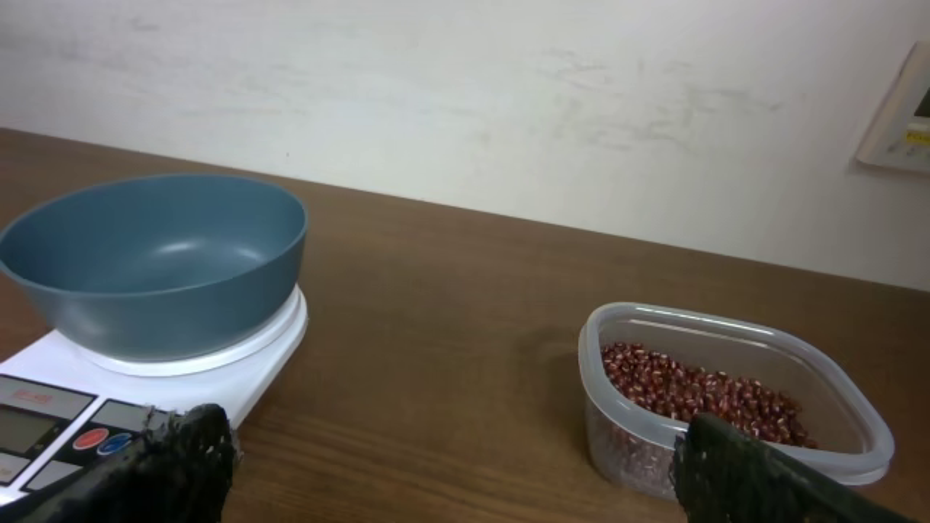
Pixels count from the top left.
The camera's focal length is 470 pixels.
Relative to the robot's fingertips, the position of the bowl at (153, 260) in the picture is higher.
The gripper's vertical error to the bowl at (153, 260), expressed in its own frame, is 7.8 centimetres down.
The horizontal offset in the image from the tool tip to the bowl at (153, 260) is 23.7 centimetres left.
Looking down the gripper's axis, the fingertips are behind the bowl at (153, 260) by 25.2 centimetres.
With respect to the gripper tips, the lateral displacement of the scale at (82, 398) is 22.2 centimetres left.
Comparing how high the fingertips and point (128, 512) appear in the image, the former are higher.
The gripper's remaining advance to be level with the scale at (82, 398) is 14.1 centimetres.
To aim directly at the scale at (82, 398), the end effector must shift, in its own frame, down.
